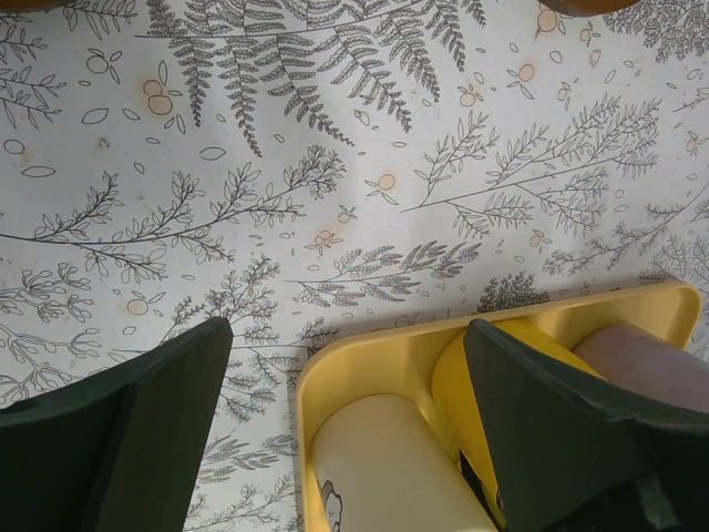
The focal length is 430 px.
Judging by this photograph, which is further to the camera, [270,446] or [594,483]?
[270,446]

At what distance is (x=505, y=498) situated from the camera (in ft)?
0.366

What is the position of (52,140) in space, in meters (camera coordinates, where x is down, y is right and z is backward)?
(-0.051, -0.118, -0.165)

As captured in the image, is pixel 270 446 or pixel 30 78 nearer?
pixel 30 78

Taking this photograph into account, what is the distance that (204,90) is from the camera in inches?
6.84

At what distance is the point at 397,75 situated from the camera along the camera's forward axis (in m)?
0.194

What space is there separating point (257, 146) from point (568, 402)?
0.159 metres

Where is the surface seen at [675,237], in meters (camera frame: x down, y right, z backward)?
(-0.024, 0.222, -0.298)

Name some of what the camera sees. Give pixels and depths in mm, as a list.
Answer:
- floral tablecloth (332,166): 203 mm

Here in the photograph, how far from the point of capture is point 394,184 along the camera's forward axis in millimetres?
217

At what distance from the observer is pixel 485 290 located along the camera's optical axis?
266 millimetres

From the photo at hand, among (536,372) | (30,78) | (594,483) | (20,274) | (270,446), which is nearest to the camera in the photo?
(594,483)

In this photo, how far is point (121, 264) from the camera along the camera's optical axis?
193mm

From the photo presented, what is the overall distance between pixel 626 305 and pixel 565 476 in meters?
0.275

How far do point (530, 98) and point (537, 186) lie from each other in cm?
5.0

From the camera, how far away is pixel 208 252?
203mm

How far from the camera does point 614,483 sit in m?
0.065

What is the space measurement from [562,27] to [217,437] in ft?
0.938
